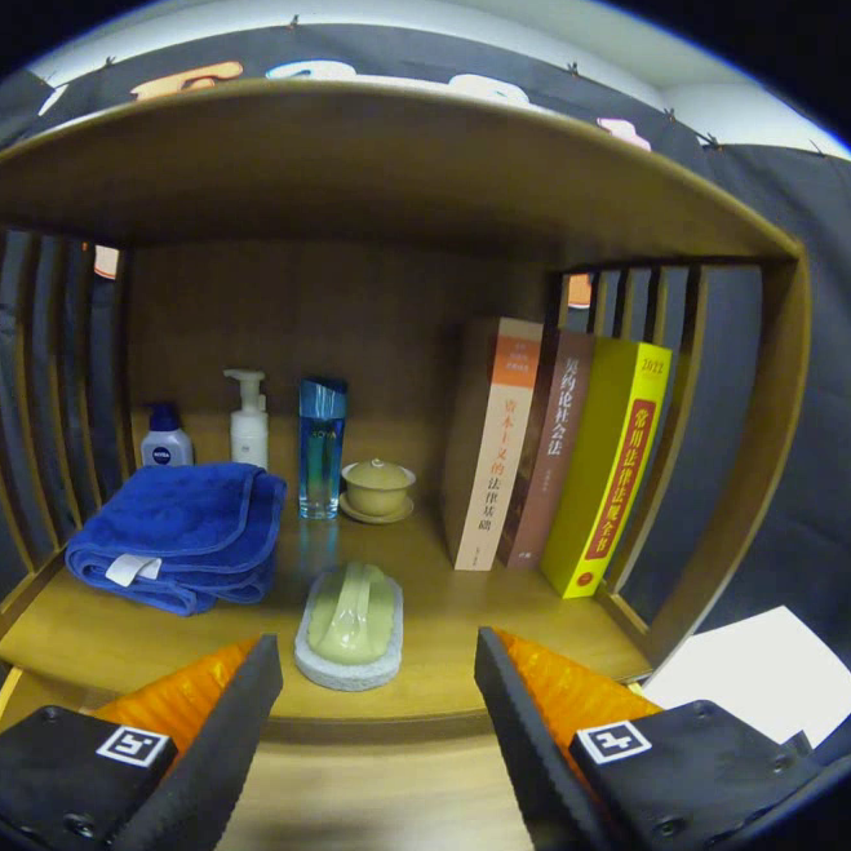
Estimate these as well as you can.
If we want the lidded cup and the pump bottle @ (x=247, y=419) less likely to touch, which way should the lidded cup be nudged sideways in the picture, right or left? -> right
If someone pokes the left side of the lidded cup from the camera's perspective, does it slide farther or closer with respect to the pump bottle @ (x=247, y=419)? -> farther
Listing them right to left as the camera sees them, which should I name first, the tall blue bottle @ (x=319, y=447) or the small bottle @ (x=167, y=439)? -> the tall blue bottle
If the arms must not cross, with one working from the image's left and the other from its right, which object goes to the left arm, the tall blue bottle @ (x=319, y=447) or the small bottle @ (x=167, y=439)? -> the small bottle
